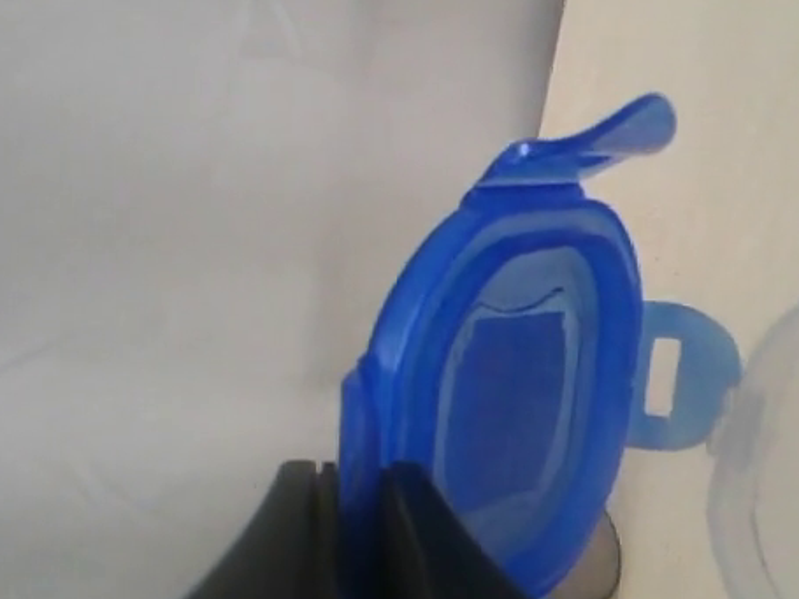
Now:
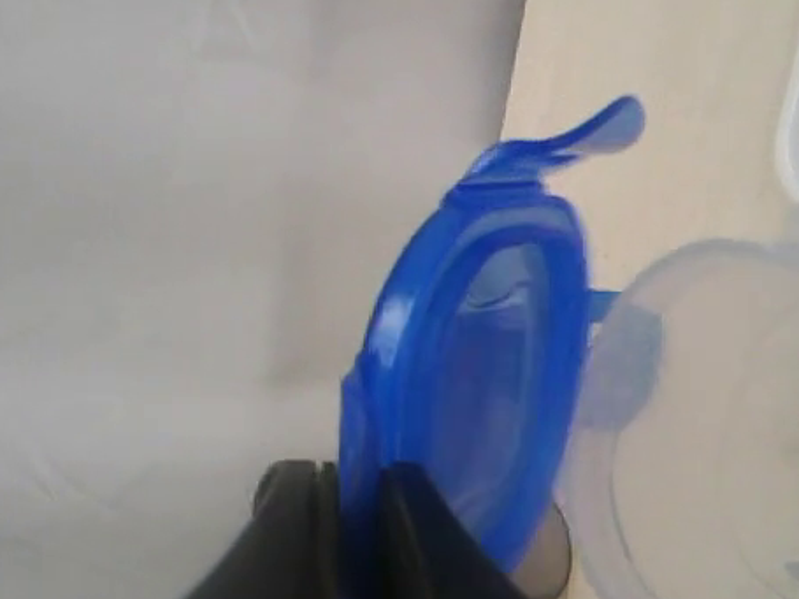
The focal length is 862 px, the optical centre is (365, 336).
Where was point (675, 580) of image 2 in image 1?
[736, 591]
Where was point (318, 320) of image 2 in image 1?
[355, 325]
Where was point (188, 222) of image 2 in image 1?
[228, 225]
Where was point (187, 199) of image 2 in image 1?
[226, 202]
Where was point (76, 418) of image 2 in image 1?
[114, 425]
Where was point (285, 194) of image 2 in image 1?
[324, 197]
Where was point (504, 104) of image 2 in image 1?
[542, 107]
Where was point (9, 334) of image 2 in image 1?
[48, 340]
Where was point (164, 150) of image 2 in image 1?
[204, 152]
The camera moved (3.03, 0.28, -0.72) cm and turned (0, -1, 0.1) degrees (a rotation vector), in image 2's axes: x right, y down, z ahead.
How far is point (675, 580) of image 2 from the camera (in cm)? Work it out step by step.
Same point in image 1: (736, 591)
Lens distortion: small
Corrected for the turn = (736, 591) rotated by (0, 1, -0.1) degrees = (754, 592)
Parallax in x = 754 - 675 = 79 px
Pixels from centre = 754 - 365 = 389 px
Depth = (focal length * move right - pixels from centre * move ahead) / parallax = (862 * 3.03 - 389 * (-0.72)) / 79 = (2611.86 - (-280.08)) / 79 = 2891.94 / 79 = 36.6 cm
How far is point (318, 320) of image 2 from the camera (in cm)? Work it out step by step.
Same point in image 1: (355, 325)
Lens distortion: small
Corrected for the turn = (355, 325) rotated by (0, 1, -0.1) degrees = (370, 325)
Parallax in x = 370 - 318 = 52 px
Pixels from centre = 370 - 365 = 5 px
Depth = (focal length * move right - pixels from centre * move ahead) / parallax = (862 * 3.03 - 5 * (-0.72)) / 52 = (2611.86 - (-3.6)) / 52 = 2615.46 / 52 = 50.3 cm
